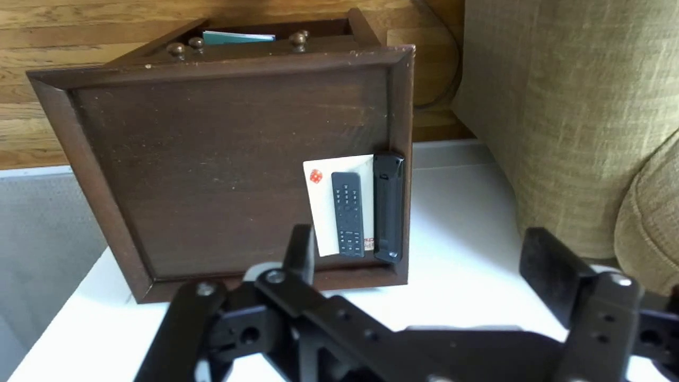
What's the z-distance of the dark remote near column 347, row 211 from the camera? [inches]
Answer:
around 24.7 in
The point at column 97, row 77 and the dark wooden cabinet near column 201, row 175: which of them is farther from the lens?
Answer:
the dark wooden cabinet near column 201, row 175
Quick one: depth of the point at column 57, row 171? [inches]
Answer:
around 50.6 in
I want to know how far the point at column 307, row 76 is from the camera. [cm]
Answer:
around 54.3 cm
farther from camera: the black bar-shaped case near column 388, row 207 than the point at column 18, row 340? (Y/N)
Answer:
N
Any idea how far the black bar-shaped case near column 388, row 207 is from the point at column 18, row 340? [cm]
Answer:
around 186.9 cm
